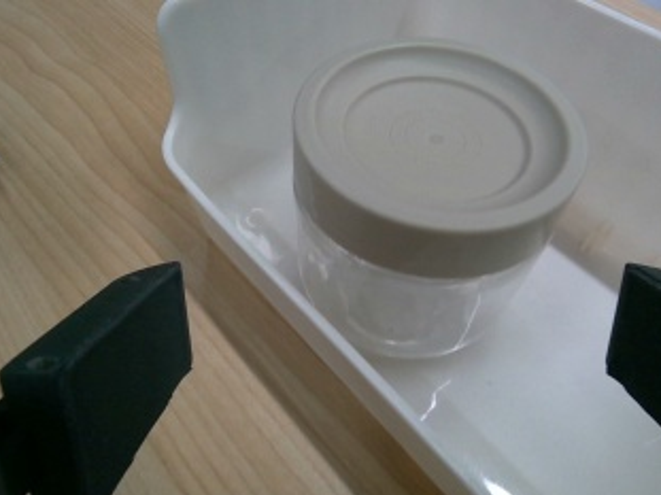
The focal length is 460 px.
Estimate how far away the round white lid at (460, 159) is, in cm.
11.7
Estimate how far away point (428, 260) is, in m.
0.109
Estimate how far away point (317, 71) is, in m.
0.135
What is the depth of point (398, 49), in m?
0.144
